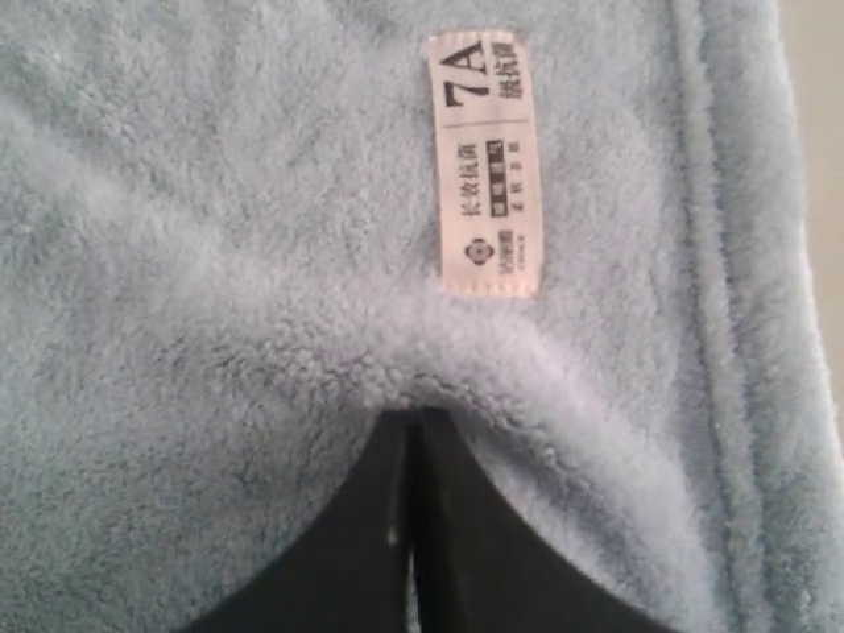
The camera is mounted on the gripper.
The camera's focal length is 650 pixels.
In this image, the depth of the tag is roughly 4.7 inches.
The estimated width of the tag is 0.7 inches.
